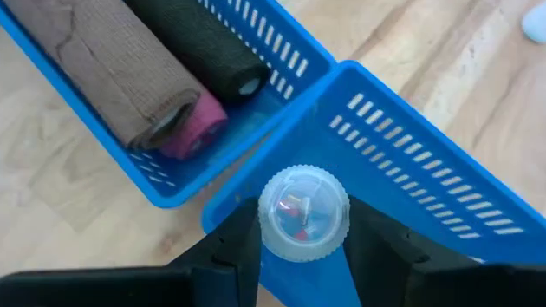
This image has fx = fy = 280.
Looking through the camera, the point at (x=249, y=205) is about 9.4 cm away.
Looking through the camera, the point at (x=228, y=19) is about 18.3 cm away.
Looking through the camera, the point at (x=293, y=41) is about 16.0 cm away.
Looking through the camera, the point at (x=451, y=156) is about 15.3 cm away.
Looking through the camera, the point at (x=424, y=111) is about 22.5 cm away.
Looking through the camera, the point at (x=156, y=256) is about 16.5 cm away.
